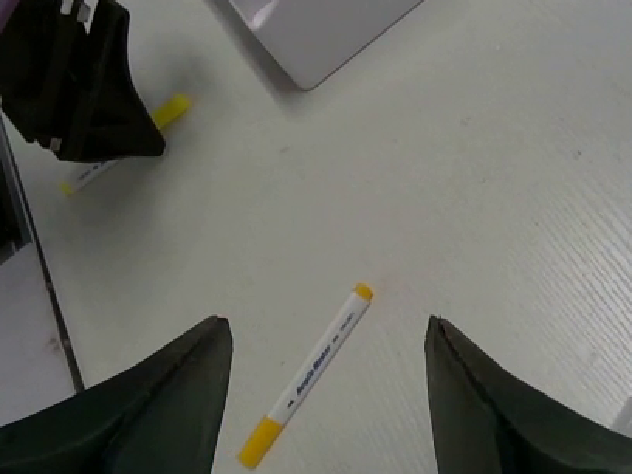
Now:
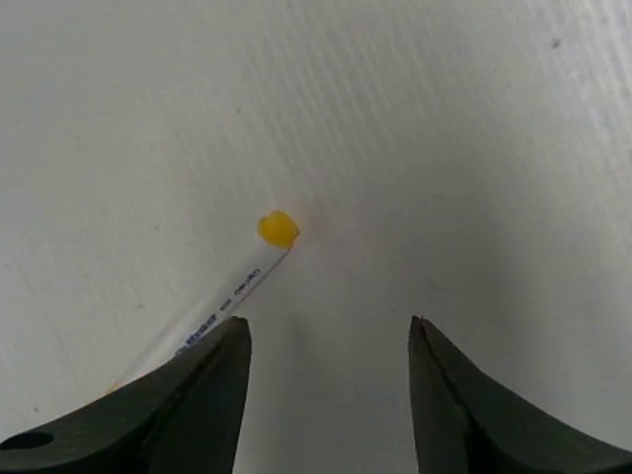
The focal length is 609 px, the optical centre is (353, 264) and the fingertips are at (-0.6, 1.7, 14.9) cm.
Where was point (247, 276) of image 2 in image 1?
[347, 317]
